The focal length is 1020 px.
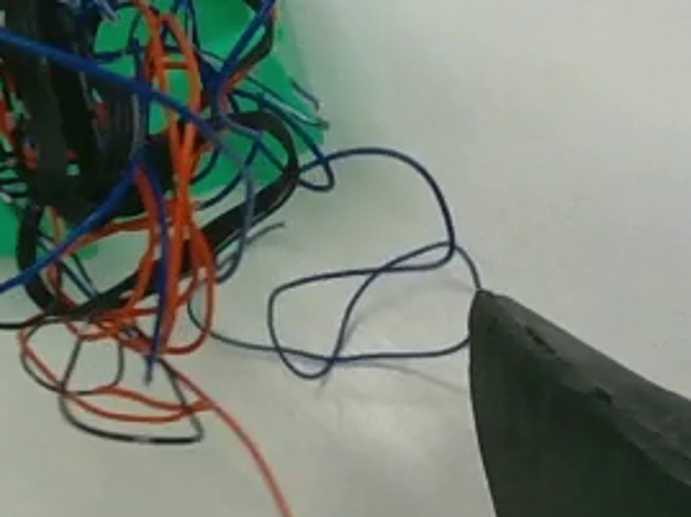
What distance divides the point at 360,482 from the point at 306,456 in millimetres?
22

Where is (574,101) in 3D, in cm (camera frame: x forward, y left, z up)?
(38.8, -8.5, 5.9)

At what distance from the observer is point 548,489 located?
11.8 cm

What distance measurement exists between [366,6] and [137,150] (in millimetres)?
279

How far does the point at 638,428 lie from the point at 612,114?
0.980 ft

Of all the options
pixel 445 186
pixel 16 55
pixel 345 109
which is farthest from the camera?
pixel 345 109

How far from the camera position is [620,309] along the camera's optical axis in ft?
1.13

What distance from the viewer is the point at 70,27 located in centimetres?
18.7

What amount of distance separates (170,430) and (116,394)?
0.03 metres

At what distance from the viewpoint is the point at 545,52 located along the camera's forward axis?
1.323ft

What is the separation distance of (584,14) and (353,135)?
4.01 inches

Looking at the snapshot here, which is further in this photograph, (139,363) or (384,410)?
(139,363)

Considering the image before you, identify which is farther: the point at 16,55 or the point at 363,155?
the point at 363,155

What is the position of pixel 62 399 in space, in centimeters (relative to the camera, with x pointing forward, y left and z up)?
(39.7, 11.2, -5.6)

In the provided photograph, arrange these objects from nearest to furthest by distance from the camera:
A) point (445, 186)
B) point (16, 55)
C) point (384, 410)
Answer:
point (16, 55) < point (384, 410) < point (445, 186)

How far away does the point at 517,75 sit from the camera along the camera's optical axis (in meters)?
0.40

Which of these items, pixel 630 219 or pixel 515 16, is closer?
pixel 630 219

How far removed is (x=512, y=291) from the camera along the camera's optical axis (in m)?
0.36

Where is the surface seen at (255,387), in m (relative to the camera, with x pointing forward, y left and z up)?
(0.373, 0.033, -0.046)

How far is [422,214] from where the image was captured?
15.18 inches

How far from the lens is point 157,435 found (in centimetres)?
37.5

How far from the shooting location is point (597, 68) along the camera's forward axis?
0.39 meters

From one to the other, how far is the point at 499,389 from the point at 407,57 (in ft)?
1.00
